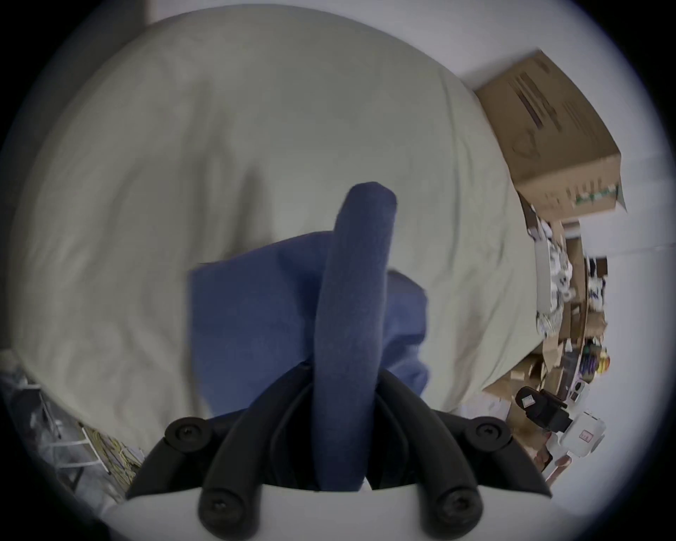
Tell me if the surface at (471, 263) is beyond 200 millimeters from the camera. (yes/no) yes
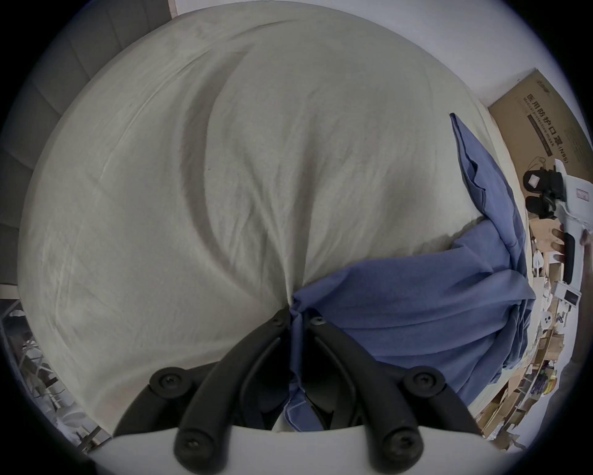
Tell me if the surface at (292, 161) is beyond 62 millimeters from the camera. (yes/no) yes
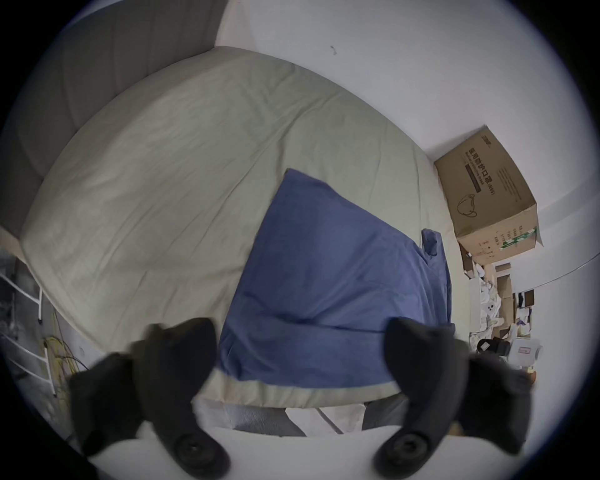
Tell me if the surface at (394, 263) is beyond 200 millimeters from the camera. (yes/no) yes
